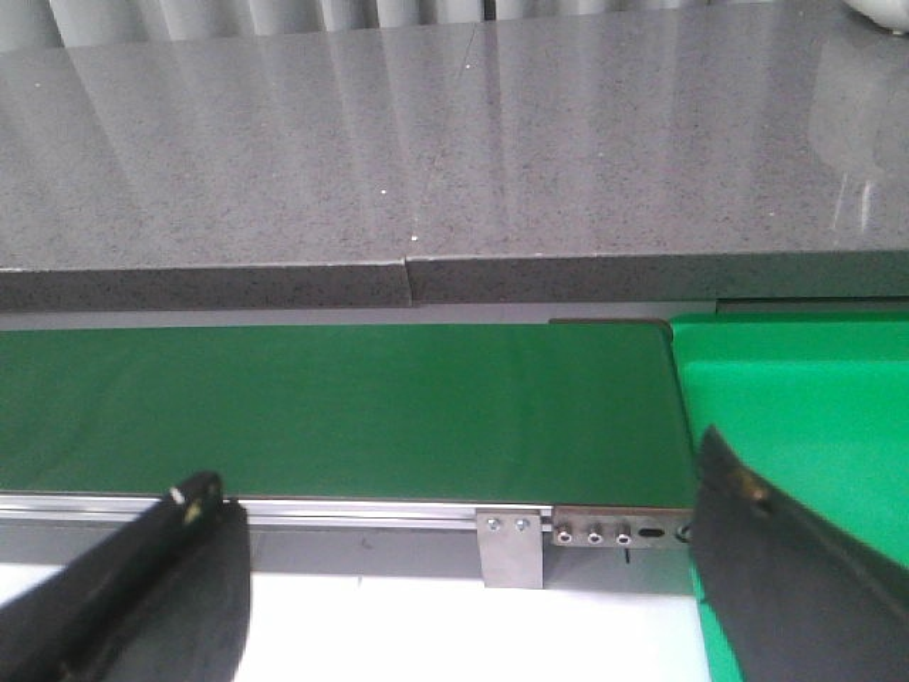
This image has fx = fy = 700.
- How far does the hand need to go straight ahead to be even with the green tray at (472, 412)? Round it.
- 27 cm
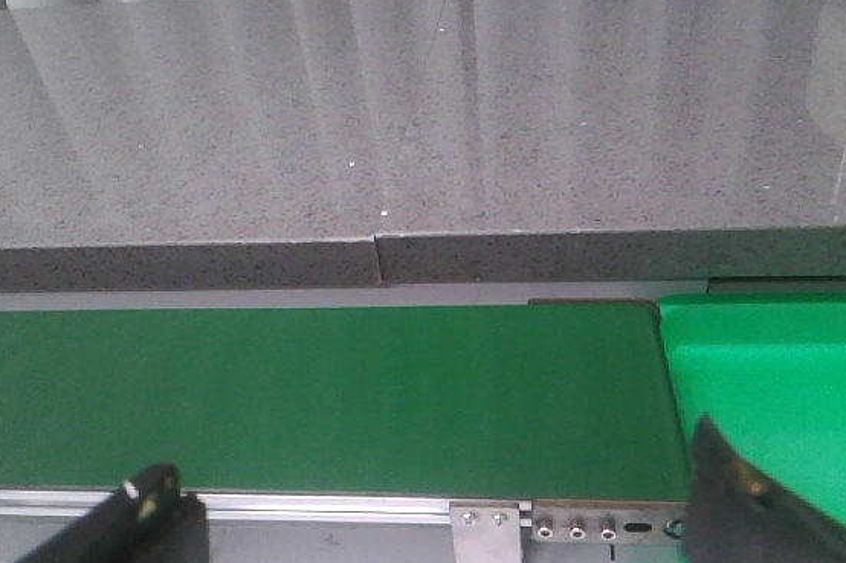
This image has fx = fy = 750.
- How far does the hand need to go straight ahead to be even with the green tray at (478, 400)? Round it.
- 27 cm
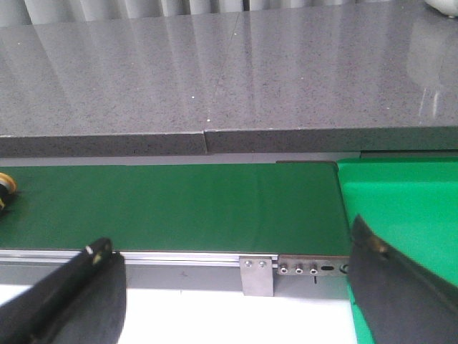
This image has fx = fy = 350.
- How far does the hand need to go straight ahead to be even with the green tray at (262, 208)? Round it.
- 27 cm
